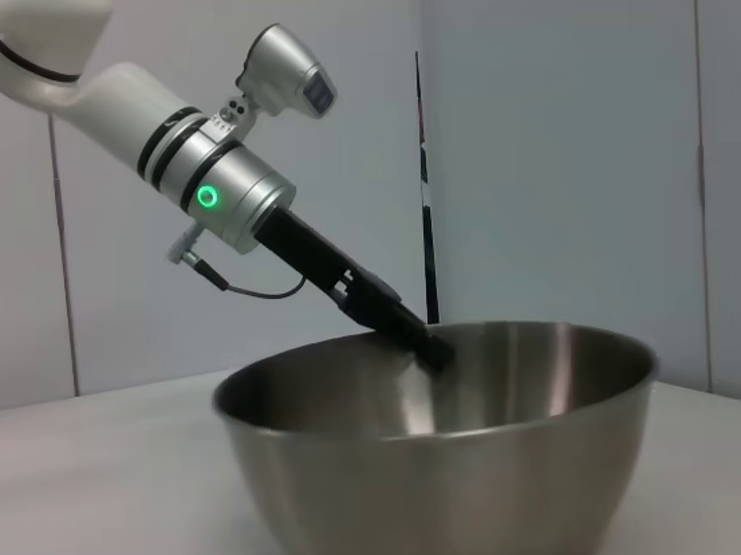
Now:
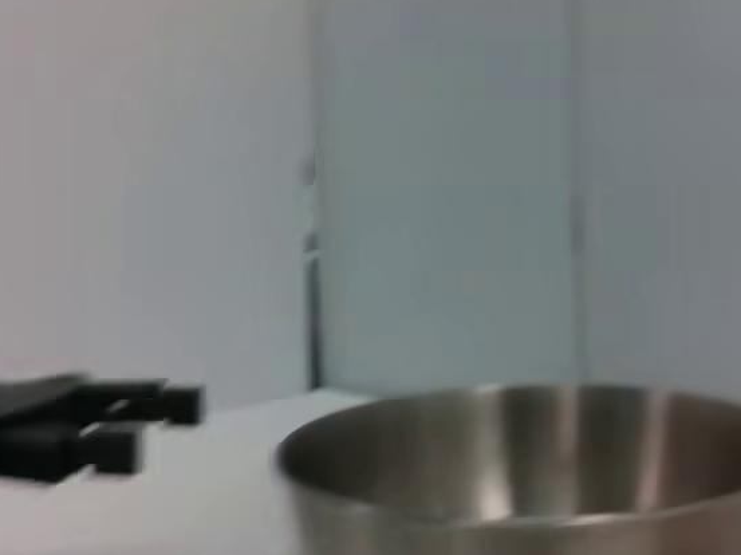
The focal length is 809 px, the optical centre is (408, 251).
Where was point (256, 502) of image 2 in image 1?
hidden
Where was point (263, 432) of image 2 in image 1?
hidden
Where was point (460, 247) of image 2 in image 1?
[574, 196]
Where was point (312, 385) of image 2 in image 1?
hidden
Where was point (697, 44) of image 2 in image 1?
out of view
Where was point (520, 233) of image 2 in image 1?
[638, 182]
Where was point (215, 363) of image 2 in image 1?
[331, 310]
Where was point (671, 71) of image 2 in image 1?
out of view
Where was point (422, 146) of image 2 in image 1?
[536, 91]
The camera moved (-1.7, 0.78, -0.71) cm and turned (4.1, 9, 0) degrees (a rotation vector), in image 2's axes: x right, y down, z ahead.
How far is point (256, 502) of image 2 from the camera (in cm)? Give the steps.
Same point in image 1: hidden, so can't triangulate
Depth: about 58.5 cm
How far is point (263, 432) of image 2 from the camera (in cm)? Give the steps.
Same point in image 1: hidden, so can't triangulate
Depth: about 78.0 cm
